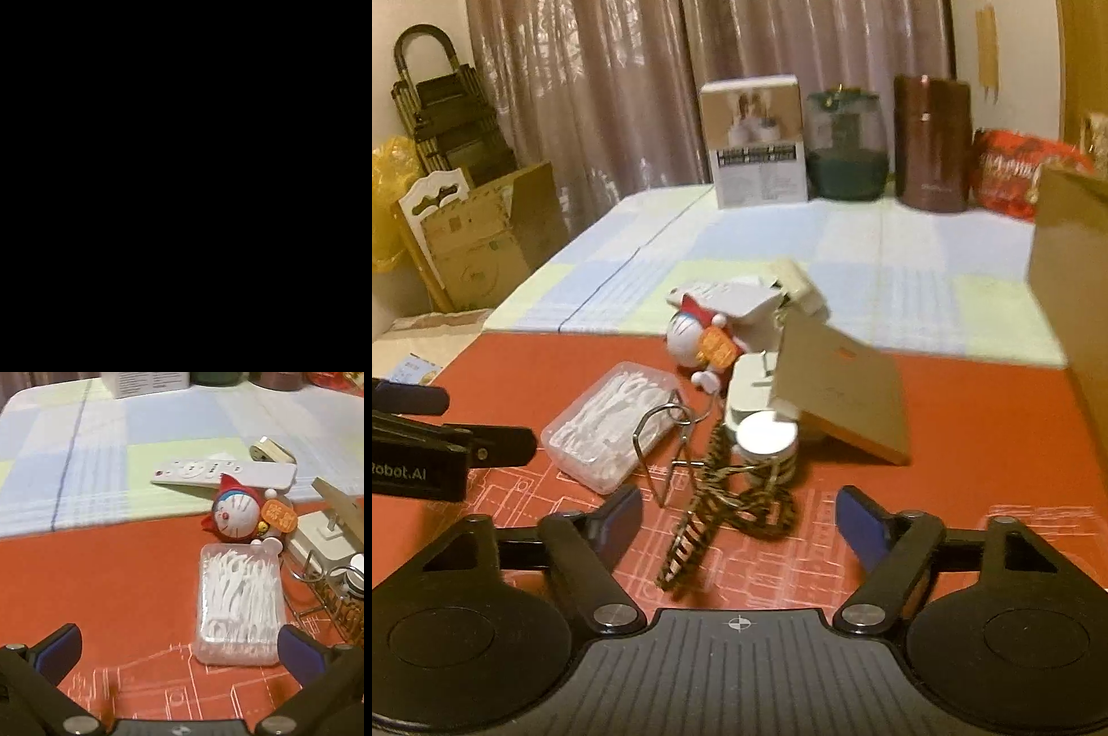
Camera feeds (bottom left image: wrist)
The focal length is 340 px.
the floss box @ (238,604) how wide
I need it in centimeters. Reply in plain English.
Side to side, the width of the floss box @ (238,604) is about 5.9 centimeters.

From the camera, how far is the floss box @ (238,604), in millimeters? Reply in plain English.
The depth of the floss box @ (238,604) is 214 millimeters.

